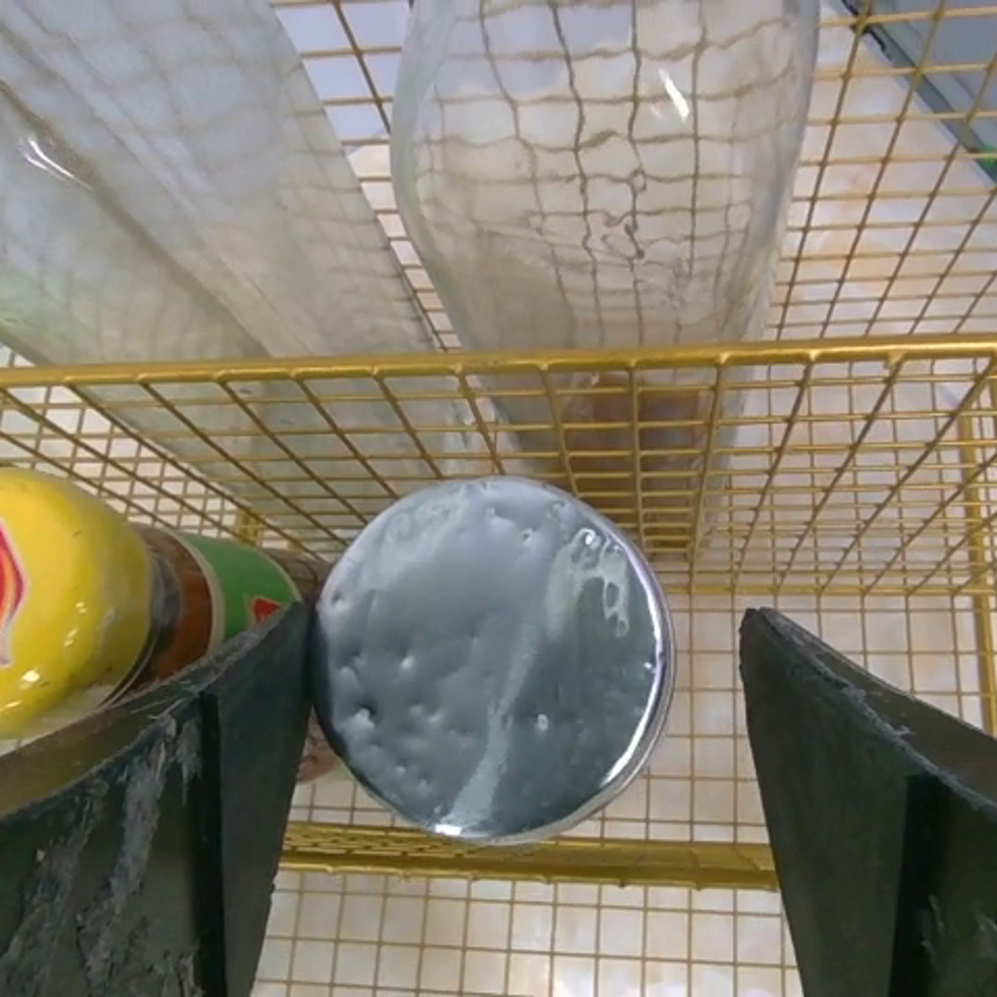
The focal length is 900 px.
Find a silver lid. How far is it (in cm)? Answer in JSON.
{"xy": [493, 653], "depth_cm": 13.6}
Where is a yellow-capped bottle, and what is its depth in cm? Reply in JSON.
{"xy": [5, 601], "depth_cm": 10.7}
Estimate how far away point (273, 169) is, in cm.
13.3
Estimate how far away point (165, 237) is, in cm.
12.7
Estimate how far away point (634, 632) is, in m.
0.136
